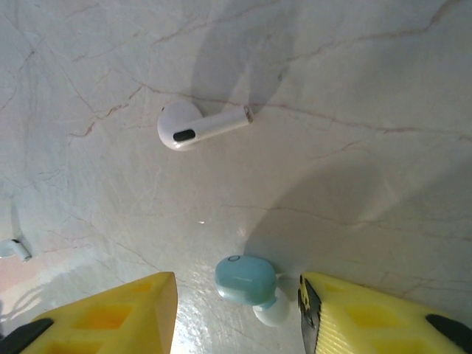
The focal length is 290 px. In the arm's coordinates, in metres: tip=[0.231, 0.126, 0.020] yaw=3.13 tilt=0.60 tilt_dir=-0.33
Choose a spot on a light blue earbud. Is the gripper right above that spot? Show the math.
Light blue earbud: at (247, 280)
Where the gripper would land: (238, 285)
Offset right in the picture ≈ 0.003 m
Offset up in the picture ≈ 0.002 m
Picture right, in the arm's axes = (cos(yaw), sin(yaw)) = (cos(3.13), sin(3.13)) = (-1.000, 0.012)
Picture up, in the arm's axes = (-sin(yaw), cos(yaw)) = (-0.012, -1.000)
Move = offset right × picture right + offset up × picture up = 0.003 × (-1.000, 0.012) + 0.002 × (-0.012, -1.000) = (-0.003, -0.002) m
Target = tip + move = (0.231, 0.126) + (-0.003, -0.002) = (0.228, 0.124) m
Length of the move = √((-0.003)² + (-0.002)²) = 0.004 m
Lined up (within 0.02 m)? 0.004 < 0.02, so yes
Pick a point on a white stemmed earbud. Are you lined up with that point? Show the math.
White stemmed earbud: at (195, 125)
Where the gripper would land: (238, 285)
Offset right in the picture ≈ -0.013 m
Offset up in the picture ≈ 0.051 m
Picture right, in the arm's axes = (cos(yaw), sin(yaw)) = (cos(3.13), sin(3.13)) = (-1.000, 0.012)
Picture up, in the arm's axes = (-sin(yaw), cos(yaw)) = (-0.012, -1.000)
Move = offset right × picture right + offset up × picture up = -0.013 × (-1.000, 0.012) + 0.051 × (-0.012, -1.000) = (0.012, -0.051) m
Target = tip + move = (0.231, 0.126) + (0.012, -0.051) = (0.243, 0.075) m
Length of the move = √(0.012² + (-0.051)²) = 0.052 m
Lined up (within 0.02 m)? 0.052 ≥ 0.02, so no
